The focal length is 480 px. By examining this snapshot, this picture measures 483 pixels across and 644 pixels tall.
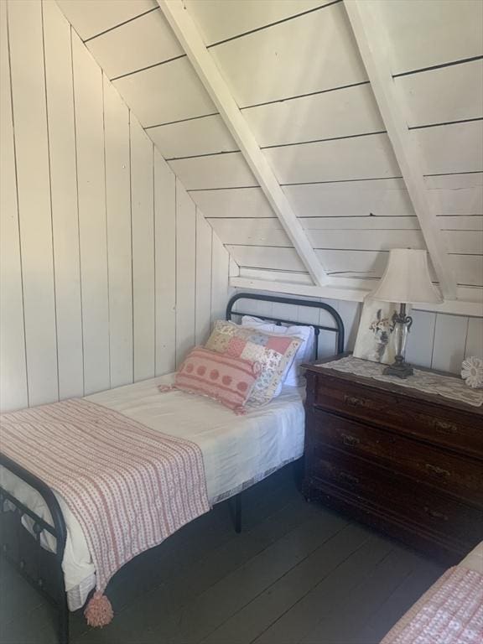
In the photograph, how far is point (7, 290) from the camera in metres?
2.15

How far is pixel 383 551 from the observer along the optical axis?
82.4 inches

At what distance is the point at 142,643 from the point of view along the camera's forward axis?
160cm

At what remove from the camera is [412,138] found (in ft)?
5.53

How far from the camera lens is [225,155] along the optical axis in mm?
2312

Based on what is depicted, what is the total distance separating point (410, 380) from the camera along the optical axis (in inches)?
84.7

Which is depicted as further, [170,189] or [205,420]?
[170,189]

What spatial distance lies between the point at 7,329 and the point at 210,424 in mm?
1019

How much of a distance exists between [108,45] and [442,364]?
2163 mm

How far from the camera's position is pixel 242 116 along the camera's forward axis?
6.67 ft

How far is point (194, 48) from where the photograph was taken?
181 cm

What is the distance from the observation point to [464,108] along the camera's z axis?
4.96 feet

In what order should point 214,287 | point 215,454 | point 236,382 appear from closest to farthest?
point 215,454 → point 236,382 → point 214,287

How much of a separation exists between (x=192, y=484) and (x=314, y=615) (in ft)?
2.11

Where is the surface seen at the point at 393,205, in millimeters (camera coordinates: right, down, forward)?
(646, -493, 2025)

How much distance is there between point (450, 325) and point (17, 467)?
1944 millimetres

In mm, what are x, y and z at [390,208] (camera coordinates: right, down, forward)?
(639, -488, 2049)

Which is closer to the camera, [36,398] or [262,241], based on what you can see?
[36,398]

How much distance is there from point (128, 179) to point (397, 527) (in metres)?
2.15

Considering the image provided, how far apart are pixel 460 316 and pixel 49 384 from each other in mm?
2016

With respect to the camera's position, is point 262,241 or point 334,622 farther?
point 262,241

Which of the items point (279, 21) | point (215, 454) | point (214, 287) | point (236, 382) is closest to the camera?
point (279, 21)

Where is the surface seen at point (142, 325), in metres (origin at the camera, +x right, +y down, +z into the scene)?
(-0.56, 0.02, 2.74)
